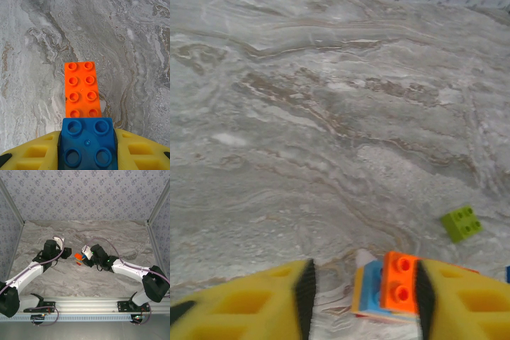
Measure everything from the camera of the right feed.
remaining gripper advance to the lime green brick near <460, 223> (centimetres): 17.8
lateral correction for the lime green brick near <460, 223>: right
